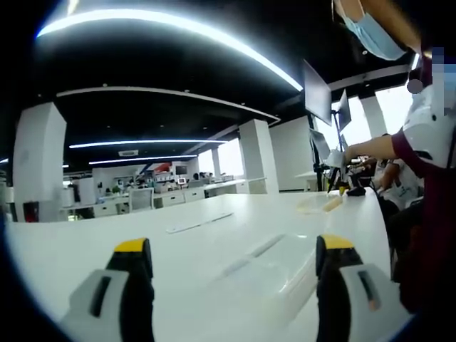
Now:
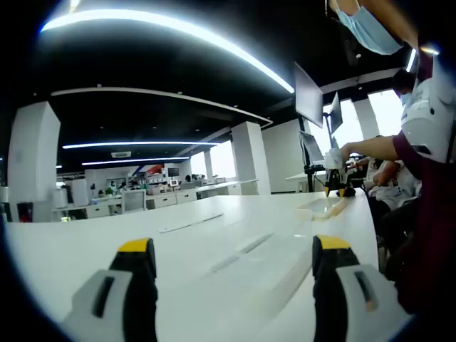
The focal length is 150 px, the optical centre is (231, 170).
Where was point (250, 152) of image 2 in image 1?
[258, 149]
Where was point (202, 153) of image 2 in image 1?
[210, 151]
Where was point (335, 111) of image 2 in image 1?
[343, 108]
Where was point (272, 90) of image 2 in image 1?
[280, 88]
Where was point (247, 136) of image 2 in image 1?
[255, 134]
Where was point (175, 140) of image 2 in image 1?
[183, 138]
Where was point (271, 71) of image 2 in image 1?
[278, 68]
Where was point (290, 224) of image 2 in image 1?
[301, 225]
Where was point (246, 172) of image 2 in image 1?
[254, 169]
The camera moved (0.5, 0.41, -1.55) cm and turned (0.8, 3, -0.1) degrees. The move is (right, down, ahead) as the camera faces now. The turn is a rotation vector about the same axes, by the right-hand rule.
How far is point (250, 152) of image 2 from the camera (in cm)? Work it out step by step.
Match in image 1: (258, 149)
Lens distortion: small
Without the rotation = (258, 149) rotated by (-0.8, -3, 0.1) degrees = (250, 151)
Parallax in y = 151 − 152 = -1 px, too small to triangulate
Depth by eye ≈ 476.0 cm
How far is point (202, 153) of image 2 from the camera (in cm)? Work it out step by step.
Match in image 1: (210, 151)
Lens distortion: small
Without the rotation = (210, 151) rotated by (-0.8, -3, 0.1) degrees = (202, 153)
Parallax in x = 202 − 202 = 0 px, too small to triangulate
Depth by eye ≈ 679.3 cm
